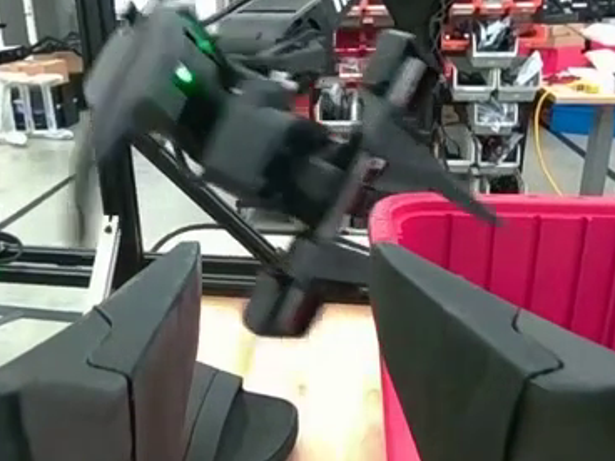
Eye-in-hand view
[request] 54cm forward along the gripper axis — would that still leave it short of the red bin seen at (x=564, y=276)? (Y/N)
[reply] N
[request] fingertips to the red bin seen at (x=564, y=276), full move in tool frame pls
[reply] right: 24.6cm; down: 16.8cm; forward: 26.4cm
